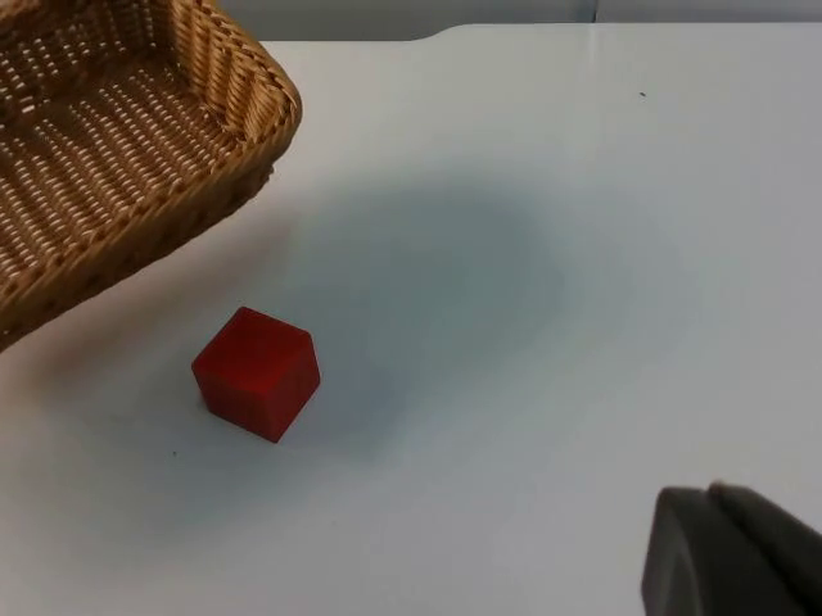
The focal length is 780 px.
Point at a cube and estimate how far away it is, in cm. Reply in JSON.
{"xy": [256, 372], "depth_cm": 43.6}
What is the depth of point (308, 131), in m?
0.665
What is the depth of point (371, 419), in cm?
47.6
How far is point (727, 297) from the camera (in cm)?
52.9
